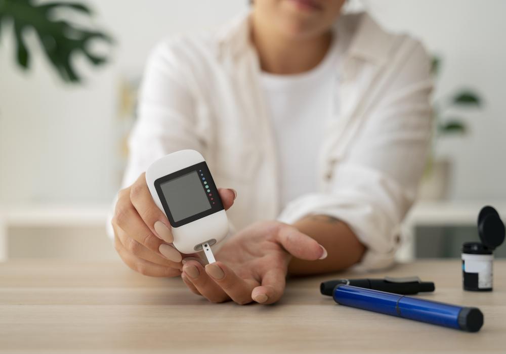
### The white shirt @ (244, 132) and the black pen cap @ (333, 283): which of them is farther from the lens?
The white shirt

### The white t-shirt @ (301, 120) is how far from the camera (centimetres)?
127.2cm

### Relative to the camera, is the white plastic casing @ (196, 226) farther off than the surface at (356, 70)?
No

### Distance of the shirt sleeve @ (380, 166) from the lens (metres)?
1.122m

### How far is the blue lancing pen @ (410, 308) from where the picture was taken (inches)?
27.3in

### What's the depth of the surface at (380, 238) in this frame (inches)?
38.5in

